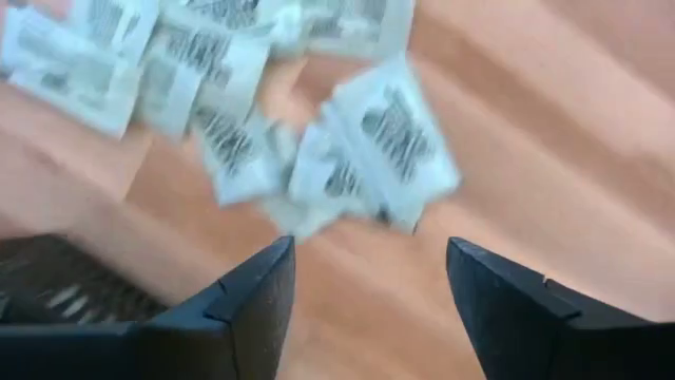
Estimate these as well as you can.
[request] Which way and how far, on each of its three axes, should the hand travel to reach the pale sachet at (74, 74) (cm)? Number only. Use signs: + is right and up and forward.
[reply] [-13.3, 5.1, 6.7]
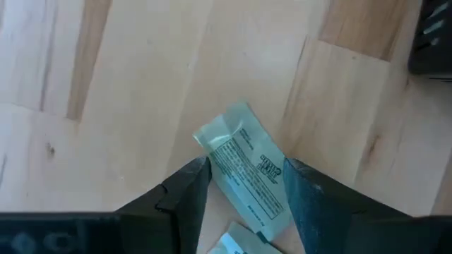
[request] Which way and how far, on each of its three axes, should the hand travel to reach the black basket at (431, 56) (cm)? Number only. Use signs: + is right and up and forward.
[reply] [7.0, 5.2, -0.2]
